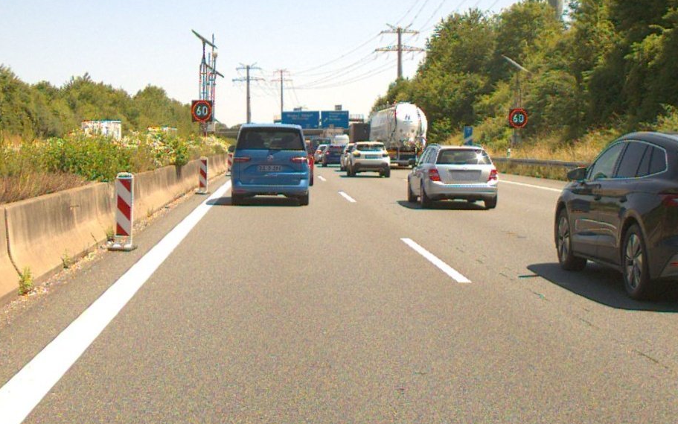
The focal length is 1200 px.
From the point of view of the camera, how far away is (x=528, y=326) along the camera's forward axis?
10.1m

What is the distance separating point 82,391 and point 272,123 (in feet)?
70.2

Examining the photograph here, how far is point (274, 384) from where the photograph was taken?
24.9 feet

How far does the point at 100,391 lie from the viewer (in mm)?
7323

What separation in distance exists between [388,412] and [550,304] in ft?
16.6

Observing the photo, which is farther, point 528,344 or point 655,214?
point 655,214

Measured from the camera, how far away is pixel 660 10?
65837 millimetres

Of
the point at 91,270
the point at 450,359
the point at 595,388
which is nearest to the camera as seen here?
the point at 595,388

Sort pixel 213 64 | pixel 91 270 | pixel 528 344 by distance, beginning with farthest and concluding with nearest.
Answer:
pixel 213 64 → pixel 91 270 → pixel 528 344

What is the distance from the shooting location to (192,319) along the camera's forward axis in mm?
10259

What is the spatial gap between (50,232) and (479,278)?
4.96m

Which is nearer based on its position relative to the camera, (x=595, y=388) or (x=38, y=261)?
(x=595, y=388)

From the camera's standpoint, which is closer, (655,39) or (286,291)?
(286,291)

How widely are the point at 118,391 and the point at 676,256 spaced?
5.93 metres

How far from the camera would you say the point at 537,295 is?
12.2 meters

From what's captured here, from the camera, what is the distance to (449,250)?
56.2ft

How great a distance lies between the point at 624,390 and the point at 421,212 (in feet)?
61.0

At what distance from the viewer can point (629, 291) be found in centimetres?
1249

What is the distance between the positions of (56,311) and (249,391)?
3.72 meters

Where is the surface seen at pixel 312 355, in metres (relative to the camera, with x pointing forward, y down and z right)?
(8.67, 0.98, -0.19)

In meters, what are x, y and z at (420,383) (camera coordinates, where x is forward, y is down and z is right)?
(7.75, 1.03, 0.51)

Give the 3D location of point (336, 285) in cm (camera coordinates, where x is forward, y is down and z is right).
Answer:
(1292, 74, -3)

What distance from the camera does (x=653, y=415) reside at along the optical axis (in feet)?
23.1
